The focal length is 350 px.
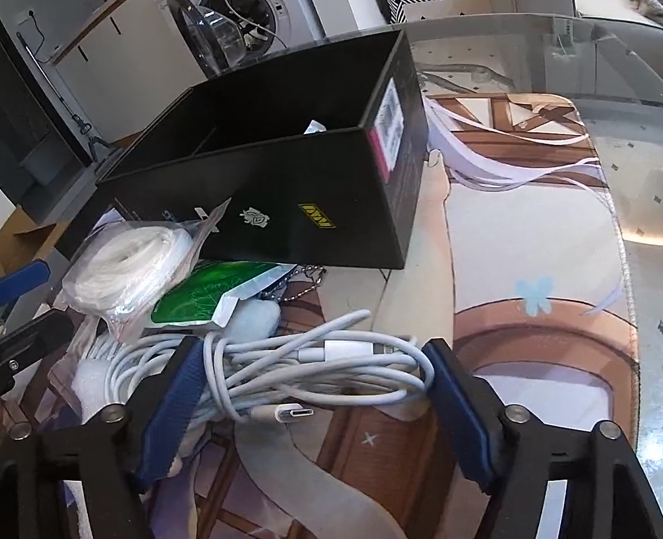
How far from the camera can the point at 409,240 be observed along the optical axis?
16.3 cm

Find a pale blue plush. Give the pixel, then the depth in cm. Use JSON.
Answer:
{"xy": [253, 319], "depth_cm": 14.6}

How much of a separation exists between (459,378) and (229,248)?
5.59 inches

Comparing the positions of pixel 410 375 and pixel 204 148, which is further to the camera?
pixel 204 148

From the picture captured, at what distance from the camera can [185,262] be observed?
140 millimetres

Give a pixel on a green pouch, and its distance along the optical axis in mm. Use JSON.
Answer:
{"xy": [207, 293], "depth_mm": 140}

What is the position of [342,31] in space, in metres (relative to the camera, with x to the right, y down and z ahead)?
(0.051, -0.845, 1.041)

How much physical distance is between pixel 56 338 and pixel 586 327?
0.779ft

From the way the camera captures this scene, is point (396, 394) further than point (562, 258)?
No

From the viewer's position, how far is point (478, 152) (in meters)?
0.190

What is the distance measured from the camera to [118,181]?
167 mm

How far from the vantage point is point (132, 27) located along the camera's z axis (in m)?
1.193

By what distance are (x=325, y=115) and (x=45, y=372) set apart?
0.961 ft

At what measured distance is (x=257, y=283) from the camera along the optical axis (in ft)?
0.518

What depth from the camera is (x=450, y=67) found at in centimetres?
37.2

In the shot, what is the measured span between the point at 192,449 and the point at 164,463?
7.2 cm

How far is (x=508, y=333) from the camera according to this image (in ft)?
0.402

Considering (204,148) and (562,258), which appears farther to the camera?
(204,148)

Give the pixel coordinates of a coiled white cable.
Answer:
(314, 367)

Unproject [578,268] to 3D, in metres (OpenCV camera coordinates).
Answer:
(0.108, 0.001, 0.126)
